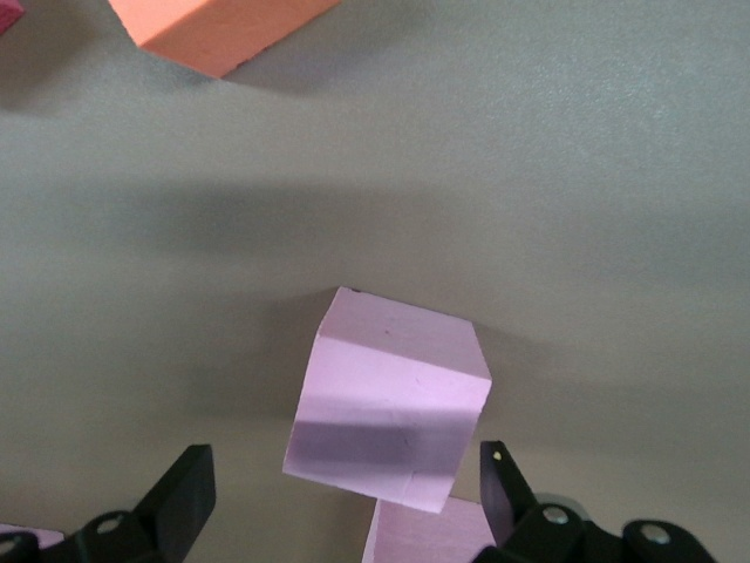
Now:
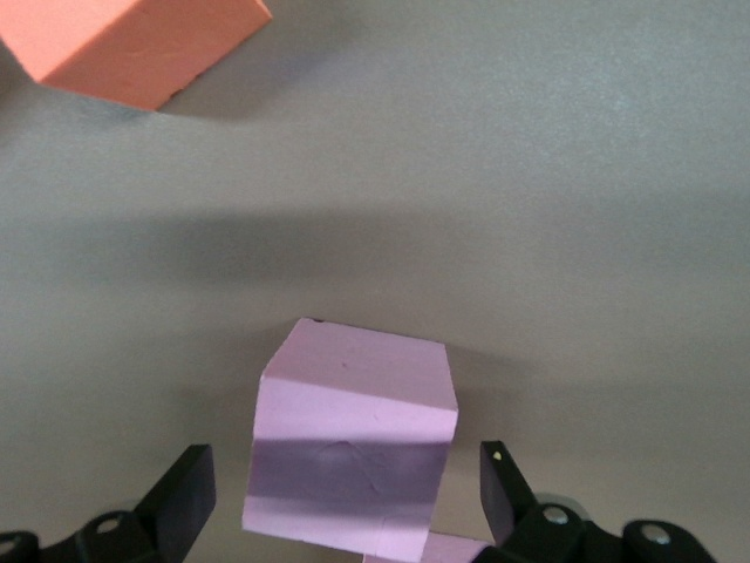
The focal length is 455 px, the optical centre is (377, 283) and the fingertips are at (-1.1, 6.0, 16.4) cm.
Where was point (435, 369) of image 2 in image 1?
[466, 343]
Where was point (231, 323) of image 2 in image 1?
[273, 286]
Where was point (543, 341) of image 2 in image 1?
[562, 327]
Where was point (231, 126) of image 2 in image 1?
[291, 99]
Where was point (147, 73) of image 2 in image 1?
[225, 43]
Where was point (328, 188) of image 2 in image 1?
[378, 166]
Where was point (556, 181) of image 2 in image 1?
[591, 179]
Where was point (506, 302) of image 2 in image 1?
[533, 287]
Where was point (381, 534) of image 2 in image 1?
[409, 485]
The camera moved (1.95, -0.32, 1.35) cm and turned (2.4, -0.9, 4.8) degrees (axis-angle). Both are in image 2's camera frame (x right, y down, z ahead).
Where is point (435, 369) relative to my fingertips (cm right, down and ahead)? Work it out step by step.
Match in image 1: (466, 343)
Lens distortion: small
Without the rotation = (466, 343) rotated by (-2.4, 0.9, -4.8) degrees = (480, 355)
Shift in x = 480 - 435 = 45 px
Pixels from centre = 480 - 377 = 103 px
Depth = (focal length * move right - pixels from centre * move ahead) / shift = (455 * 1.95 - 103 * 1.35) / 45 = (887.25 - 139.05) / 45 = 748.2 / 45 = 16.6 cm
Right of the camera = (x - centre x) * depth / focal length = (435 - 377) * 16.6 / 455 = 2.1 cm
Down from the camera = (y - centre y) * depth / focal length = (369 - 283) * 16.6 / 455 = 3.1 cm
Offset = (right, down, depth) - fingertips = (2.1, 3.1, 16.6) - (-1.1, 6.0, 16.4) = (3.2, -2.9, 0.2) cm
Would the fingertips close on that exact spot? no
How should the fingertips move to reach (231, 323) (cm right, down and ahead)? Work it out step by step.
Match in image 1: (273, 286)
Lens distortion: small
Without the rotation = (273, 286) rotated by (-2.4, 0.9, -4.8) degrees = (282, 313)
Shift in x = 282 - 231 = 51 px
Pixels from centre = 282 - 377 = -95 px
Depth = (focal length * move right - pixels from centre * move ahead) / shift = (455 * 1.95 - (-95) * 1.35) / 51 = (887.25 - (-128.25)) / 51 = 1015.5 / 51 = 19.9 cm
Right of the camera = (x - centre x) * depth / focal length = (231 - 377) * 19.9 / 455 = -6.4 cm
Down from the camera = (y - centre y) * depth / focal length = (323 - 283) * 19.9 / 455 = 1.7 cm
Offset = (right, down, depth) - fingertips = (-6.4, 1.7, 19.9) - (-1.1, 6.0, 16.4) = (-5.3, -4.3, 3.5) cm
Would the fingertips close on that exact spot? no
